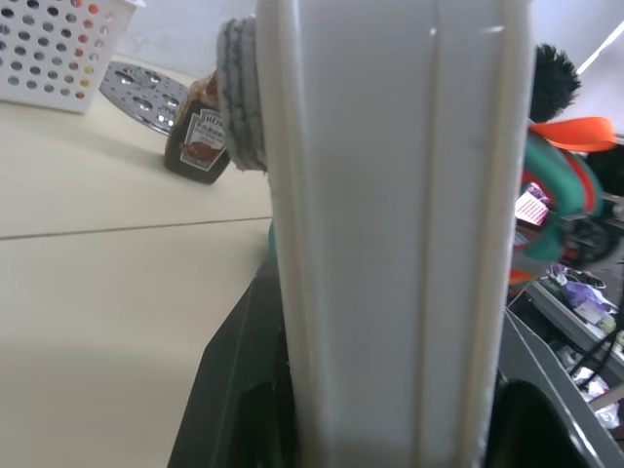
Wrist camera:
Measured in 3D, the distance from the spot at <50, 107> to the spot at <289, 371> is 45.2cm.
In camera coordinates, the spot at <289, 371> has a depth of 6.2cm.
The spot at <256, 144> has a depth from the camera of 6.2cm.
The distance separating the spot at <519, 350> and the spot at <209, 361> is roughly 5.4cm.
